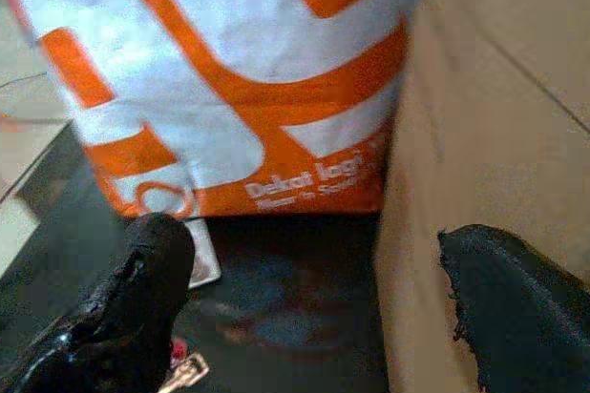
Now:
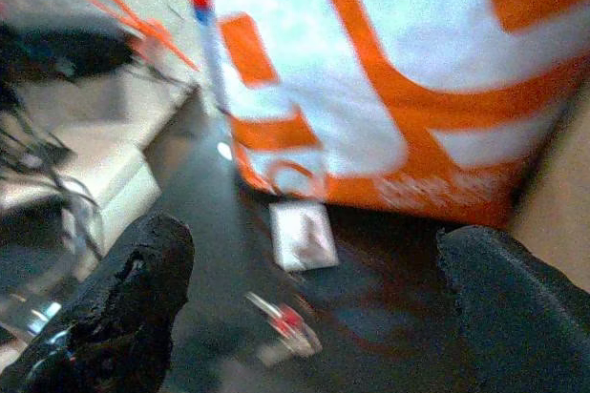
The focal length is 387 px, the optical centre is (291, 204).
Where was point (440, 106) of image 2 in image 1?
[281, 98]
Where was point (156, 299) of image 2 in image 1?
on the gripper
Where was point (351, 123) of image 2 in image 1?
[202, 129]
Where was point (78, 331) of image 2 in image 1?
on the gripper
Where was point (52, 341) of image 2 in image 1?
on the gripper
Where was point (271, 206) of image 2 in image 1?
hidden
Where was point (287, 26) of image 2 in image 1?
[109, 36]
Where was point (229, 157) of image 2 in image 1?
hidden
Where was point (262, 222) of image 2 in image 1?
hidden
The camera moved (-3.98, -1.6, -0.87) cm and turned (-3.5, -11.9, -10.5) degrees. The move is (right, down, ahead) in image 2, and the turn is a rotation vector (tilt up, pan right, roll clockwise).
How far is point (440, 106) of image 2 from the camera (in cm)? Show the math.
Match in image 1: (281, 98)
Lens distortion: small
With the camera's turn undone = (281, 98) rotated by (3.5, 11.9, 10.5) degrees = (385, 77)
Shift in x = 385 − 440 = -55 px
Pixels from centre = 385 − 291 = 94 px
Depth = (focal length × move right − pixels from centre × move ahead) ÷ shift = (387 × (-3.98) − 94 × (-0.87)) ÷ (-55) = (-1540.26 − (-81.78)) ÷ (-55) = -1458.48 ÷ (-55) = 26.5 cm
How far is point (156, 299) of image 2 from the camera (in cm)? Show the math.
Match in image 1: it moves with the camera, so can't triangulate
Depth ≈ 7.6 cm
